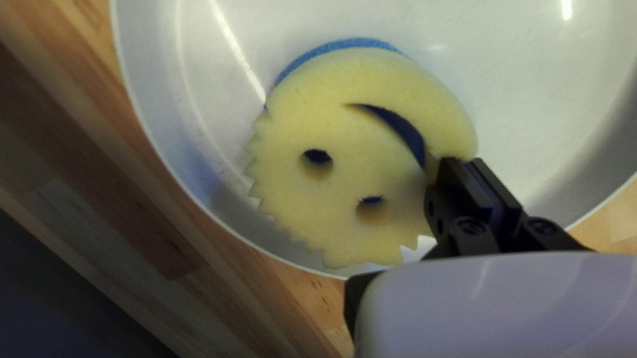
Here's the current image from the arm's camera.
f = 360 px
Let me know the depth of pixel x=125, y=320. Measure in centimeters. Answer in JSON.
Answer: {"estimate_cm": 28.0}
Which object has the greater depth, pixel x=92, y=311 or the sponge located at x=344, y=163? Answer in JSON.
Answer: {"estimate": "pixel x=92, y=311"}
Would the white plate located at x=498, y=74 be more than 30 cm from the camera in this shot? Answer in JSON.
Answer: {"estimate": false}
